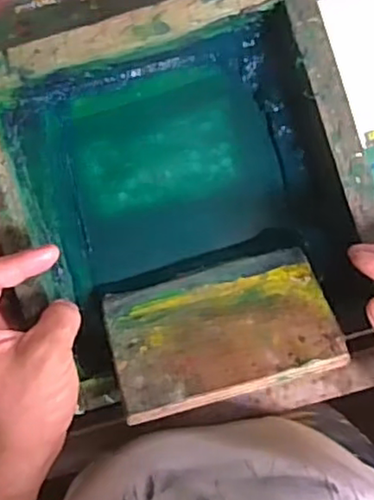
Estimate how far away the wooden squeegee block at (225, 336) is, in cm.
41.9
